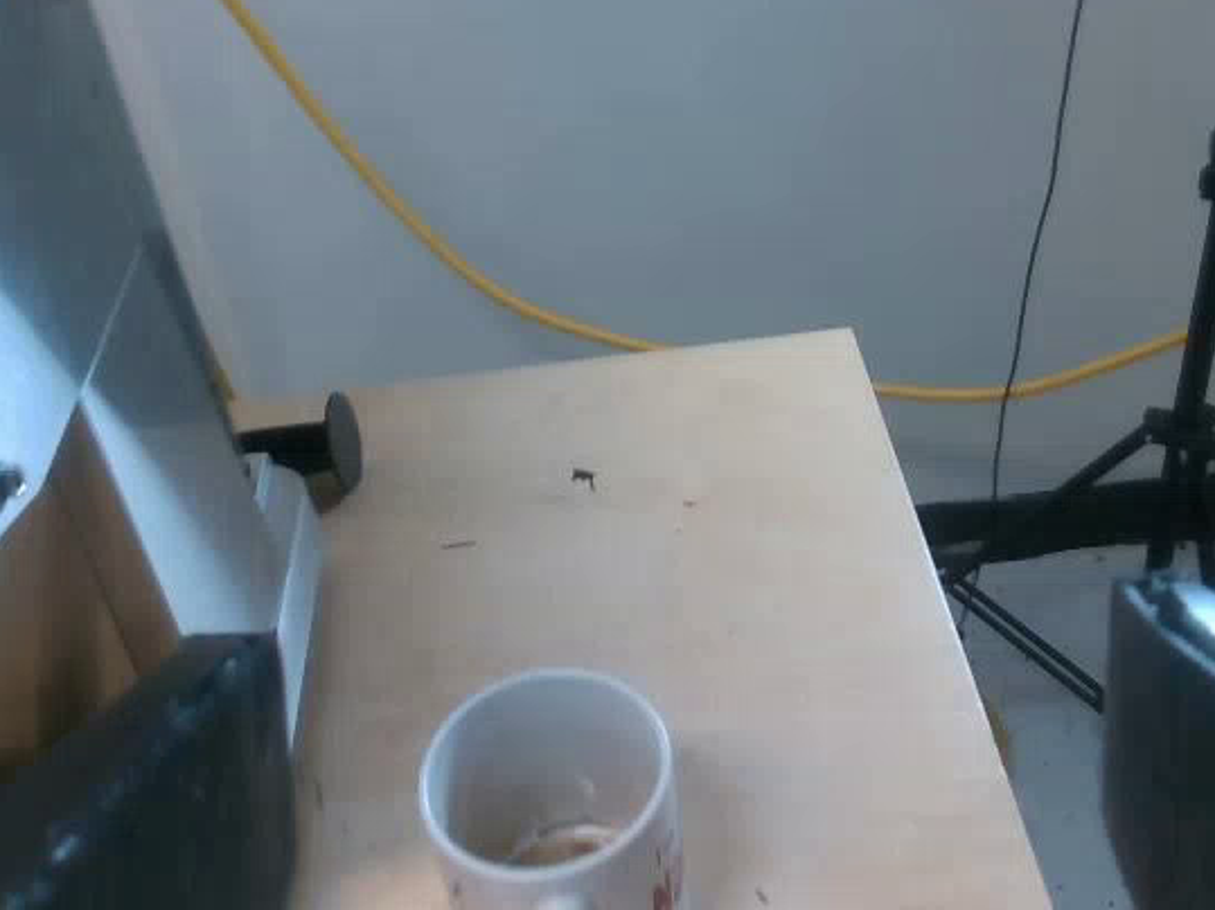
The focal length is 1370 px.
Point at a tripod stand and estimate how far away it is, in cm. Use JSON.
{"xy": [1200, 415], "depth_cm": 117.4}
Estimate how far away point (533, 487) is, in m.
0.69
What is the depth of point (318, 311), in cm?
123.0
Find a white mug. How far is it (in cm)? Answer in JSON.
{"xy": [546, 787], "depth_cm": 49.0}
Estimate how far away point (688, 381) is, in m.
0.75
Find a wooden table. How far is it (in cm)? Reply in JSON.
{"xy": [693, 505], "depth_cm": 67.0}
